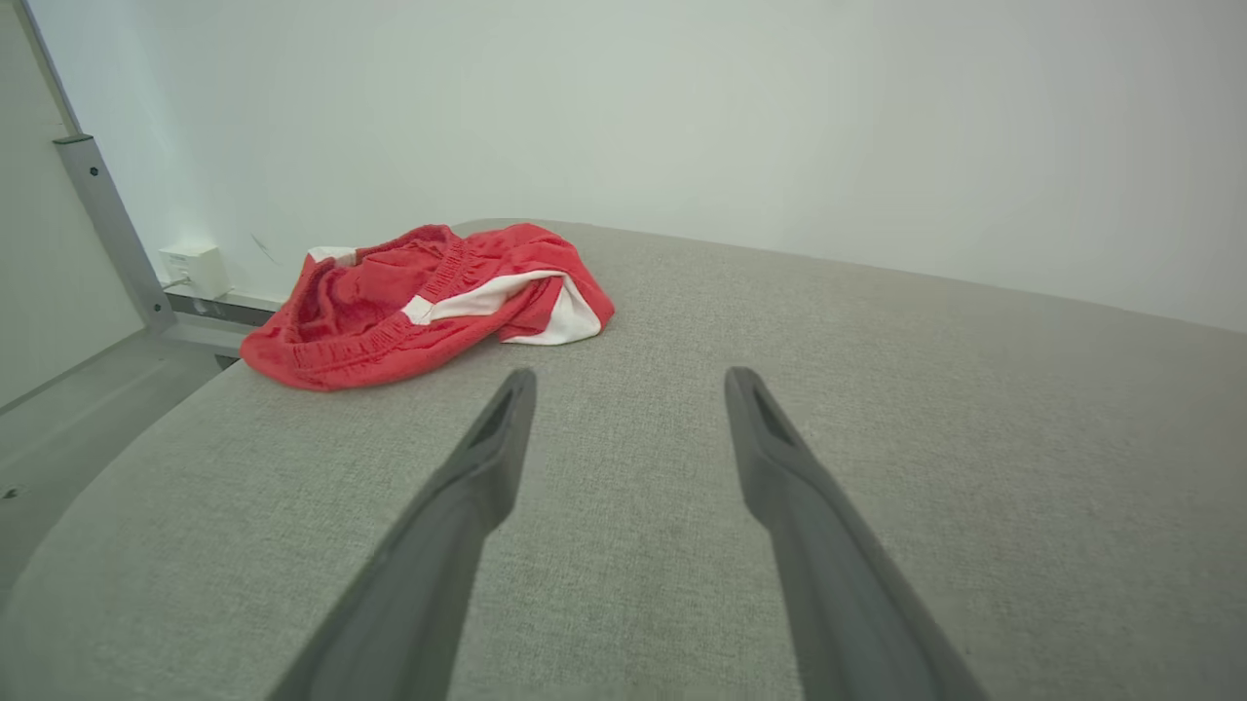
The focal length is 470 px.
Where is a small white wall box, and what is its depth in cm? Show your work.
Pixel: (196, 267)
Edge pixels: (187, 244), (205, 299)
Size in the image = sqrt((205 - 187)**2 + (299 - 244)**2) = 58 px
Physical size ~ 10.1 cm
Depth = focal length * physical size / size in the image = 470 * 10.1 / 58 = 81.8 cm
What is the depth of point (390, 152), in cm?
68.8
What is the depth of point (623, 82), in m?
0.593
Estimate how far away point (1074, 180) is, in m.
0.559
